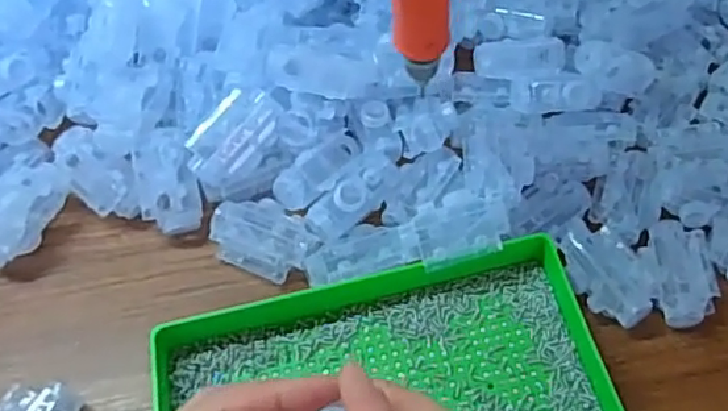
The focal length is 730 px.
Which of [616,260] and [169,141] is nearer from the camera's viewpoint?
[616,260]

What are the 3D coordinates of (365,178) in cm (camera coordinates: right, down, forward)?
(0.4, -1.9, 50.2)

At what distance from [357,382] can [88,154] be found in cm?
33.2

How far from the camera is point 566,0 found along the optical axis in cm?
56.2

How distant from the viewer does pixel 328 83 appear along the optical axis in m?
0.519

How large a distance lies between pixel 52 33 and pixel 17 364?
0.767 feet

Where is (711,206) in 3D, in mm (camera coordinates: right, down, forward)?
(243, 1, 480)

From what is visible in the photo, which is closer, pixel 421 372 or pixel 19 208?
pixel 421 372

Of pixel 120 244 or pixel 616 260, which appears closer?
pixel 616 260

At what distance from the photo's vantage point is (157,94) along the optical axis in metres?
0.538

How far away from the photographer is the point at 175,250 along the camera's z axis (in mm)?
529

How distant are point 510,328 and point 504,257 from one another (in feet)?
0.145

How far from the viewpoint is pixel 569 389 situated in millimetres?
434

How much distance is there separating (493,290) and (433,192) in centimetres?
7.7

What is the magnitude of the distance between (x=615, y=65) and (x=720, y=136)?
102 millimetres

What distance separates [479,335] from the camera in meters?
0.460

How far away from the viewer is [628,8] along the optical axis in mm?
568

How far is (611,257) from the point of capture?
0.473 m

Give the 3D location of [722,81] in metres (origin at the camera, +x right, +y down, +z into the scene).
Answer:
(0.292, -0.100, 0.549)

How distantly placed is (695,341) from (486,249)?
15.1 centimetres

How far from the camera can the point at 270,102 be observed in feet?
1.663
